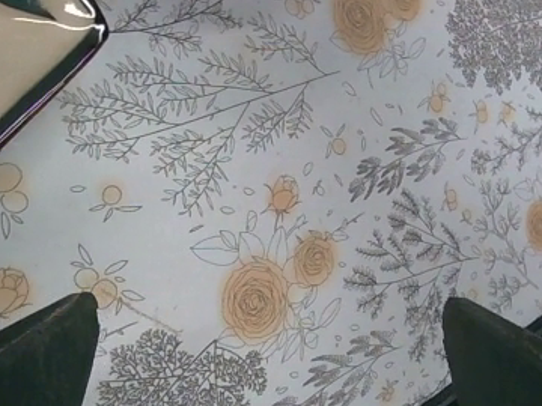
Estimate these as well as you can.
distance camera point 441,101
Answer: Maybe 38.0 centimetres.
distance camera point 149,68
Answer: Maybe 26.5 centimetres.
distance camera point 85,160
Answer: Maybe 24.6 centimetres.
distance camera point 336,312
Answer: Maybe 32.1 centimetres.
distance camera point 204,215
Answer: Maybe 27.7 centimetres.
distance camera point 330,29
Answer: Maybe 32.8 centimetres.
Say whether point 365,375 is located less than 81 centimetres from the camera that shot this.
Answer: yes
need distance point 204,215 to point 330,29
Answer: 13.0 centimetres or so.
